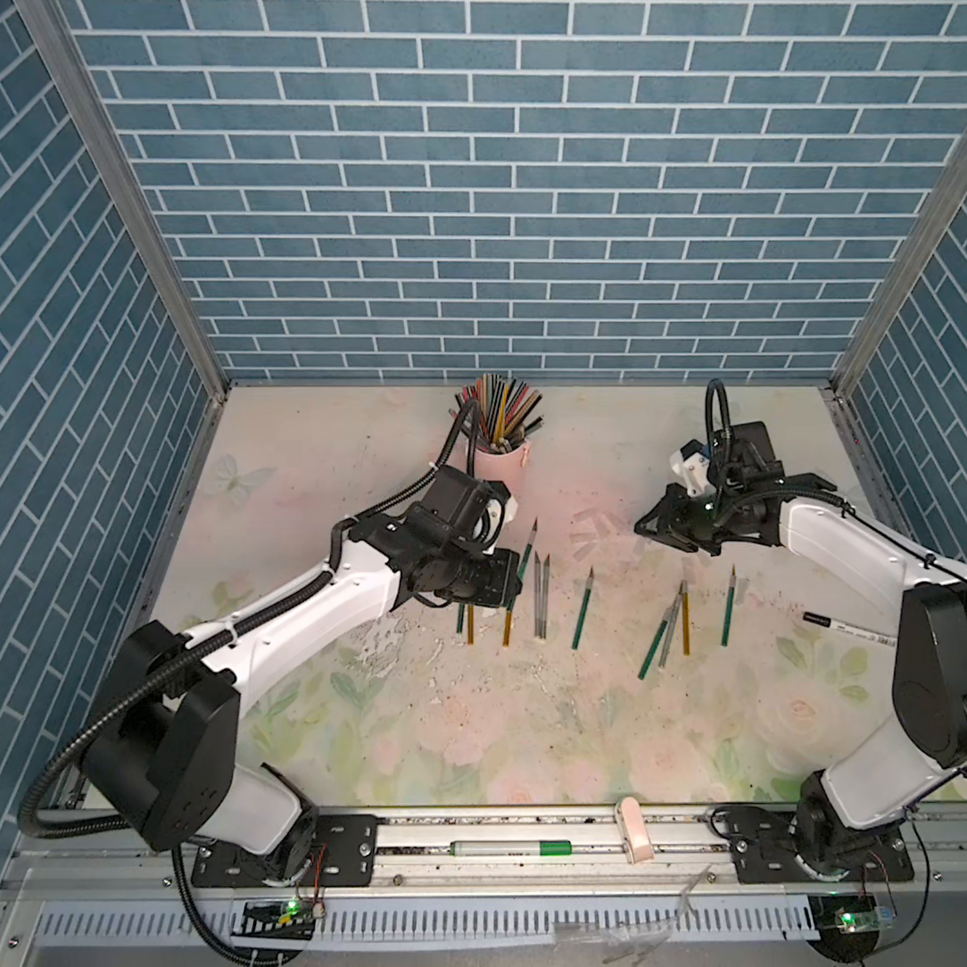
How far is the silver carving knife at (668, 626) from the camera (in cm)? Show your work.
Edge pixels: (659, 665), (678, 587)
True size ≈ 11.5 cm
Size in the image = √((678 - 659)² + (665 - 587)²) = 80 px
Focal length ≈ 660 px
Depth = focal length · true size / size in the image = 660 · 11.5 / 80 = 94.9 cm
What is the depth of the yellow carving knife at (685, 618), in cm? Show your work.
Edge pixels: (685, 581), (685, 654)
True size ≈ 10.7 cm
Size in the image = 654 - 581 = 73 px
Depth = focal length · true size / size in the image = 660 · 10.7 / 73 = 96.7 cm
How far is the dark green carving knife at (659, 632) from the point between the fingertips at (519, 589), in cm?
23.2
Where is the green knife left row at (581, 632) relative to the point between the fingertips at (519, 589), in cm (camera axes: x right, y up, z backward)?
8.8, -8.0, -8.9
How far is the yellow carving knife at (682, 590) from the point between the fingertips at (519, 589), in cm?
27.7
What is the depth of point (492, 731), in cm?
84.2
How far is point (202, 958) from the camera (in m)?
0.68
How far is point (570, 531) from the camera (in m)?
1.03
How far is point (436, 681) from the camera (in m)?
0.88
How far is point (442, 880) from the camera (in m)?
0.74
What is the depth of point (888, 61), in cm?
84.8
